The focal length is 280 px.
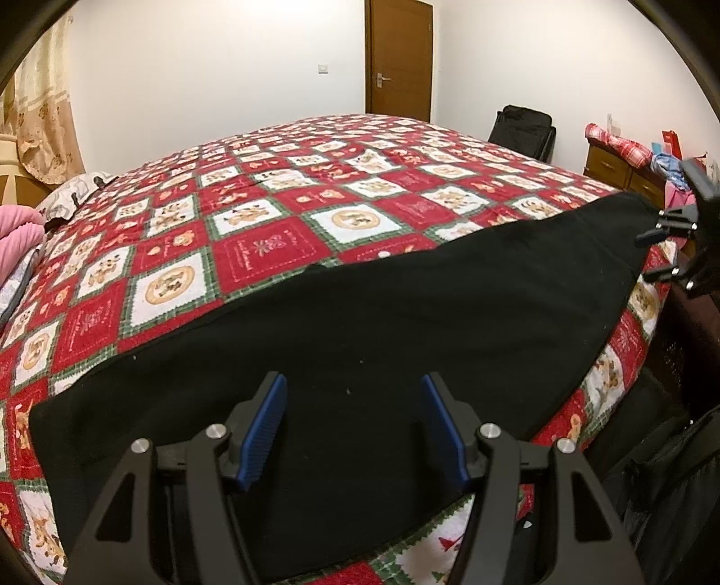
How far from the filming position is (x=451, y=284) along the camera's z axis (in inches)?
7.24

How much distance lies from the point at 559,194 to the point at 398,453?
19.83 inches

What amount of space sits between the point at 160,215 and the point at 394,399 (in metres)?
0.429

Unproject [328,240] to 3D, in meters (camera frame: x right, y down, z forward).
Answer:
(-0.022, -0.061, 0.247)

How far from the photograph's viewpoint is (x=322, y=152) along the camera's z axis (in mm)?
591

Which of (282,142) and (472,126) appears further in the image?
(472,126)

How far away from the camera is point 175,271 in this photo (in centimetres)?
21.9

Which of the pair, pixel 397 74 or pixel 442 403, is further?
pixel 397 74

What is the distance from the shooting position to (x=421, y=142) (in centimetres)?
66.4

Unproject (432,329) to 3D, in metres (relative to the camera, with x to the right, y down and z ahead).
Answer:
(0.049, 0.014, 0.162)

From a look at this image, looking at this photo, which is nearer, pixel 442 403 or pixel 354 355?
pixel 442 403

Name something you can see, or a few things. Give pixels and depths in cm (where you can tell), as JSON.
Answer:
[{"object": "wooden dresser", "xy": [620, 171]}, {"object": "black pants", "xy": [383, 328], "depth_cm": 15.9}, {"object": "black bag", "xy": [522, 131], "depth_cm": 167.8}, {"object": "brown door", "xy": [398, 59]}, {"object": "bed", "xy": [269, 251], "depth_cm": 23.4}]

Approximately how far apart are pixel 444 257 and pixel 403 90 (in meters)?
2.989

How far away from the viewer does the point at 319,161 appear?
515 mm

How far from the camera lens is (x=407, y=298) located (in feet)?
0.567

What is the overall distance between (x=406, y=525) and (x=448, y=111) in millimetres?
3372

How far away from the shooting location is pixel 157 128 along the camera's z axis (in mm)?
1340

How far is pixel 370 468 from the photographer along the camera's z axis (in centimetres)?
10.9
